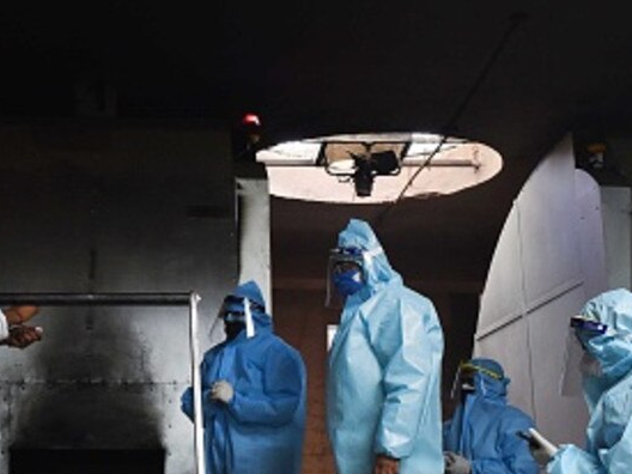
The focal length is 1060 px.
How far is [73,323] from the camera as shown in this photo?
5308 millimetres

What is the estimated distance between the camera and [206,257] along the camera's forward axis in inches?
220

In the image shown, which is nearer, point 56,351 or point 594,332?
point 594,332

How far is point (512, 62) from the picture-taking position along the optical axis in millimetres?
6397

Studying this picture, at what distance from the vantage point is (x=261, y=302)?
14.7 ft

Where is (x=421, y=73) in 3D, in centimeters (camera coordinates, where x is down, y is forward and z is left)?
(-98, 655, -64)

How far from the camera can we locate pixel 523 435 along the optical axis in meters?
3.05

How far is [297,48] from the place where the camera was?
6.21m

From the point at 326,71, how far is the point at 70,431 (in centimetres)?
272

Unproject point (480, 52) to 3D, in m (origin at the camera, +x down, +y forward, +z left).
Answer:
(-1.06, 6.29, -0.95)

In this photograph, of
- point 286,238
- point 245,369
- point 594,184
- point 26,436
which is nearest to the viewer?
point 245,369

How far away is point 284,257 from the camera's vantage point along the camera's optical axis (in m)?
10.7

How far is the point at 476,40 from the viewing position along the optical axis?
615 cm

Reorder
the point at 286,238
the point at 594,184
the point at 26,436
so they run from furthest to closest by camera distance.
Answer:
1. the point at 286,238
2. the point at 594,184
3. the point at 26,436

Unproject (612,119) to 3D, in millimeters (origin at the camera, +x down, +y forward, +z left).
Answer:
(-764, 7108, -1935)

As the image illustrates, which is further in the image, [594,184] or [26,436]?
[594,184]

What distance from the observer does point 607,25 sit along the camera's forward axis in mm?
5971

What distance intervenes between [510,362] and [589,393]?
4421mm

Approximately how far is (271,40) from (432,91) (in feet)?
4.00

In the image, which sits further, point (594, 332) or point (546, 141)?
point (546, 141)

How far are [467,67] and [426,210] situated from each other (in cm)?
294

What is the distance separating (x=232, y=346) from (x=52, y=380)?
1354 millimetres

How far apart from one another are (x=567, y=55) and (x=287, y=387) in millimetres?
3165
